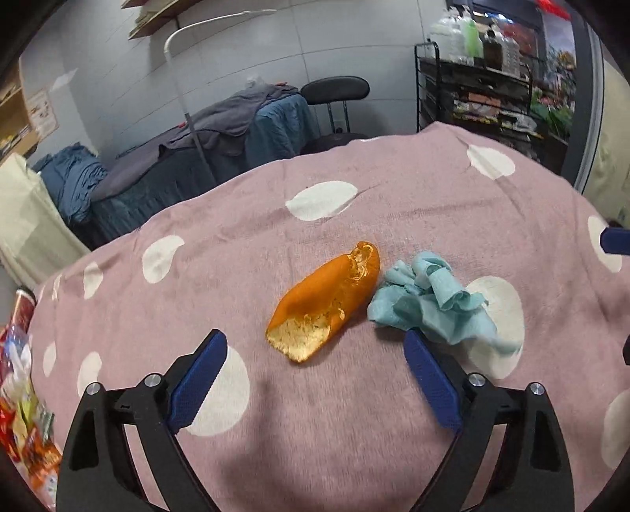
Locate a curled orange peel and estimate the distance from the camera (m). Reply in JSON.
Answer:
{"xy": [325, 301], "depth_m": 0.134}

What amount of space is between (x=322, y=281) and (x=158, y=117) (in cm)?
189.9

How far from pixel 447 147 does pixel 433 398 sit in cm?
26.6

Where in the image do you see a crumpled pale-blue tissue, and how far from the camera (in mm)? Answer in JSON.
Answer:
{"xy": [429, 299], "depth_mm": 105}

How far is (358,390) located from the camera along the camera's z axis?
11.8 centimetres

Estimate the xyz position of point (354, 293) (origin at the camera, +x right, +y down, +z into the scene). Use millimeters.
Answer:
(22, 17, 136)

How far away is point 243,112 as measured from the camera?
24.59 inches

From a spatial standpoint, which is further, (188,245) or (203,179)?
(203,179)

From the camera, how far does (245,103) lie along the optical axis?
0.661 metres

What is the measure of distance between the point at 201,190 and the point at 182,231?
0.589 meters

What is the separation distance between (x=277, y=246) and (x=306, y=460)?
0.519ft

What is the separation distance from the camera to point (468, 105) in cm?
45.6

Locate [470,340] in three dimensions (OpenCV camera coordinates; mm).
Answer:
(94, 47, 120)

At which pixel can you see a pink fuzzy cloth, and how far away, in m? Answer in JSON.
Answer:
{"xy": [394, 189], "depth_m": 0.207}

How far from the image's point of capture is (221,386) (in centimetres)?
13.8

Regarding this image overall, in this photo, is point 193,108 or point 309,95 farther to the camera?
point 193,108

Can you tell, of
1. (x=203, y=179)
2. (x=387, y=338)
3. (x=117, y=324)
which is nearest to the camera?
(x=387, y=338)

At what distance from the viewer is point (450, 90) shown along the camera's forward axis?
49.5cm

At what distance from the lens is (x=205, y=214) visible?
0.877ft

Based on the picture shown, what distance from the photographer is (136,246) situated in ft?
0.927
